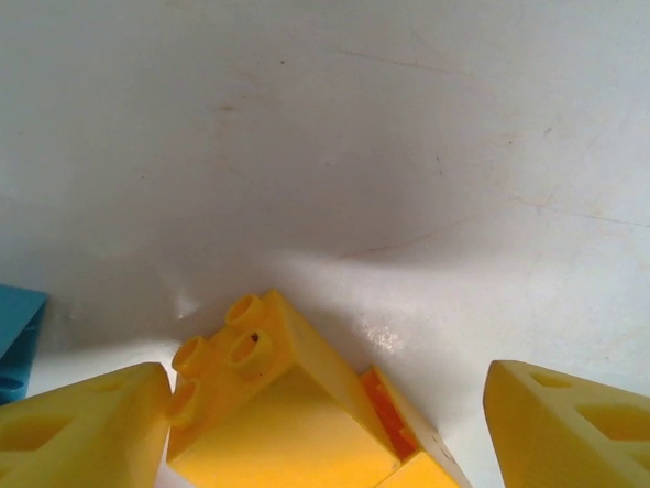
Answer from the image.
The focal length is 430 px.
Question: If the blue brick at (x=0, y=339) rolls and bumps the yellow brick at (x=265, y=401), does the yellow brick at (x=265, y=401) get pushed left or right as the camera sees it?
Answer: right

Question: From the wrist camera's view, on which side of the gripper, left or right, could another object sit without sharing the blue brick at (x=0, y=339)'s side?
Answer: right

